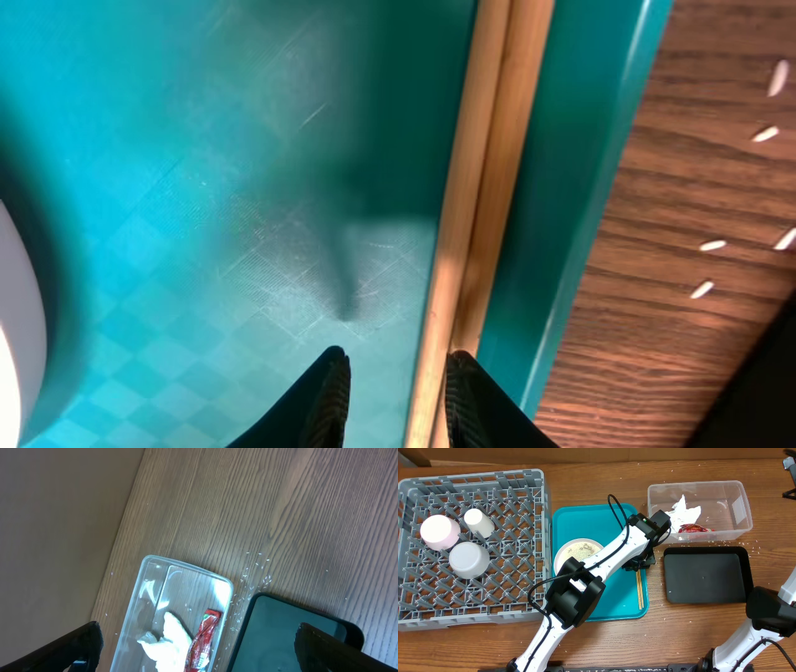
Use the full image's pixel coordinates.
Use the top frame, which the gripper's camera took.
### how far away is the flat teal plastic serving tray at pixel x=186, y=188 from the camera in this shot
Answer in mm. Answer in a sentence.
Relative to the camera, the flat teal plastic serving tray at pixel x=186, y=188 sits at a depth of 90 millimetres.

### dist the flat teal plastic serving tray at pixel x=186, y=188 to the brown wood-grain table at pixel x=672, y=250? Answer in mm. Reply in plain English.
Straight-line distance, the flat teal plastic serving tray at pixel x=186, y=188 to the brown wood-grain table at pixel x=672, y=250: 117 millimetres.

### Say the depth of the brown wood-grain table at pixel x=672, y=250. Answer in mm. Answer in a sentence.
Seen from the camera, the brown wood-grain table at pixel x=672, y=250 lies at a depth of 101 millimetres.

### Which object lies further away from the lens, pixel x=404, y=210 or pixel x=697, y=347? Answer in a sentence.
In terms of distance to the camera, between pixel x=404, y=210 and pixel x=697, y=347 the larger belongs to pixel x=697, y=347.

